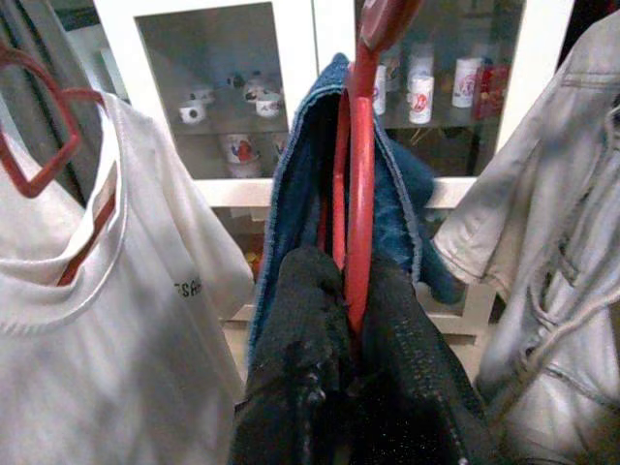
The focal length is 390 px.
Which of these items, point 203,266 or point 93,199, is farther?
point 203,266

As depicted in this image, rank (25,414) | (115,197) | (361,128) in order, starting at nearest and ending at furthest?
(361,128)
(25,414)
(115,197)

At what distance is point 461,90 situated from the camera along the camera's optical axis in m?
0.742

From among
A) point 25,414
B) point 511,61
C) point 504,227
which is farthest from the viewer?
point 511,61

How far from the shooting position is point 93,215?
1.040ft

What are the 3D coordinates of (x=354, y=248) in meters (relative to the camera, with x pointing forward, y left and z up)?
(0.075, -0.008, -0.004)

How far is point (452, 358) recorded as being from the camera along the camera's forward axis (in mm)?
64

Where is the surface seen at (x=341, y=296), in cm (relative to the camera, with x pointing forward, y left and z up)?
(7.4, -0.6, -1.3)

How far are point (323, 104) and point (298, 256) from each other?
0.159 feet

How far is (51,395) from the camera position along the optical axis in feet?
0.845

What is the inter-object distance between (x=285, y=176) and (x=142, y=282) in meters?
0.277

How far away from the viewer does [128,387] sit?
31.9cm

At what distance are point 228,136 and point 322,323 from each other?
2.697ft

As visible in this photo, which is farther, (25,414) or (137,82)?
(137,82)

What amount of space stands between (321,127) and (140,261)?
28.6 centimetres

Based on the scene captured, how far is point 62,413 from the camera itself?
264 millimetres

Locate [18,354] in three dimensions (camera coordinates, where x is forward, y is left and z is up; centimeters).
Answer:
(23.6, 17.6, -7.7)

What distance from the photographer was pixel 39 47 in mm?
1009

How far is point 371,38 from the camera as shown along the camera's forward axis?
2.59 inches

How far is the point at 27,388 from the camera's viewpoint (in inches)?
9.53

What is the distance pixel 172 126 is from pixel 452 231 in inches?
24.10

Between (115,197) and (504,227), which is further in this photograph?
(504,227)

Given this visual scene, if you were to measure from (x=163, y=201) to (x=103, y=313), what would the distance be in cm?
13.4
